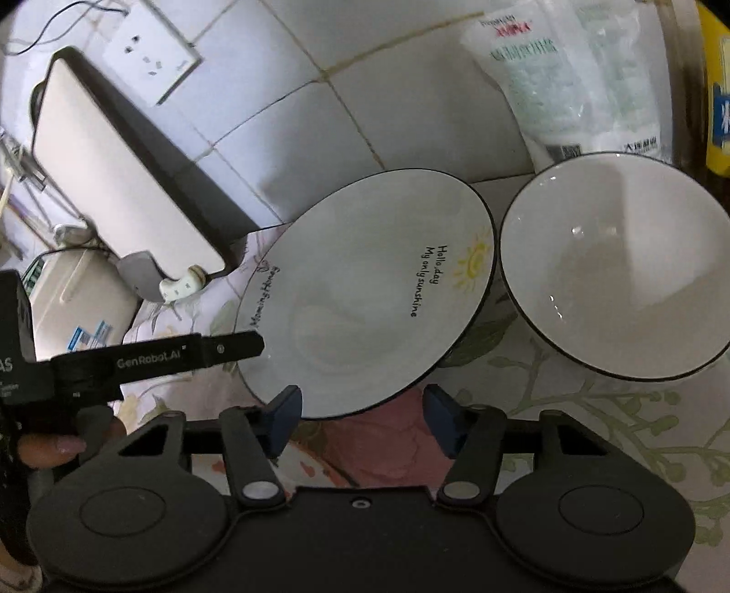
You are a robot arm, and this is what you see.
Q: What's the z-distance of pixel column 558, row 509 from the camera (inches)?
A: 1.8
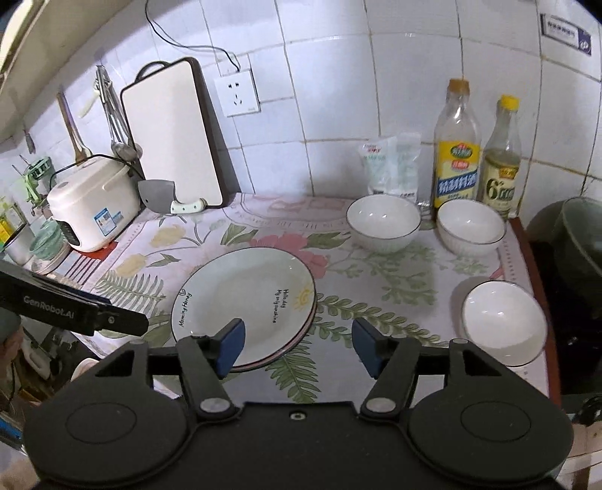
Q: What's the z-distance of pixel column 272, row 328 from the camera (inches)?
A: 13.7
